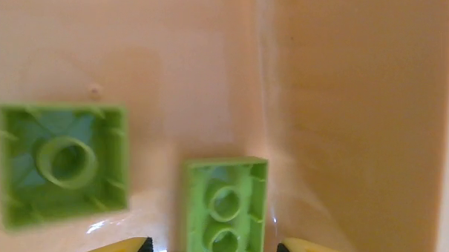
> Does the end effector have to travel left to line up with the green lego at (63, 153)?
Yep.
> How far forward must the end effector still travel before its fingertips come level with the green lego at (63, 153)? (Unit: cm)
The green lego at (63, 153) is 1.8 centimetres ahead.
> For pointing straight at the green lego at (63, 153), is the needed shift up or down in the camera frame?
Go up to aim at the green lego at (63, 153).
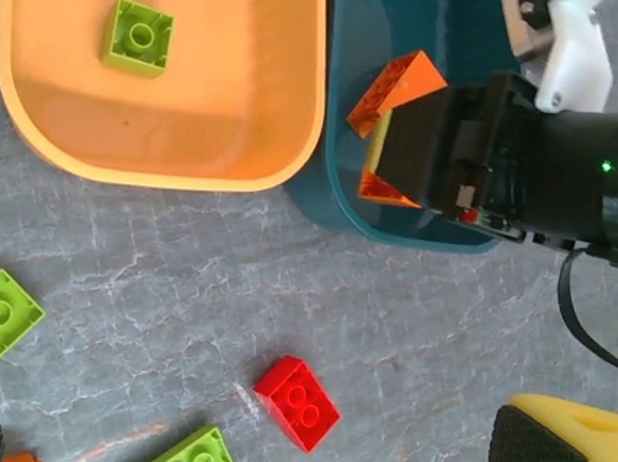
> Does the end effector have to travel left to line up with the square green brick at (137, 37)?
Yep.
> How far forward must the end effector still travel before its fingertips come level with the orange lego at (409, 77)? (Unit: cm)
The orange lego at (409, 77) is 31.4 centimetres ahead.
> For pointing straight at the square green brick at (137, 37), is the needed shift up or down in the camera frame?
Go up to aim at the square green brick at (137, 37).
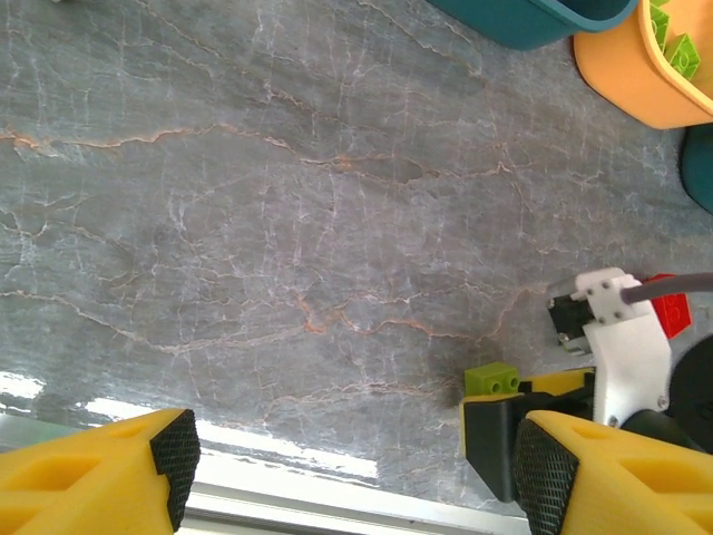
> Does the end effector have to travel left to line up with the red lego at (672, 309)?
Nope.
> How far forward must the end effector still travel before its fingertips come level with the green brick at (496, 378)? (Unit: cm)
The green brick at (496, 378) is 16.6 centimetres ahead.
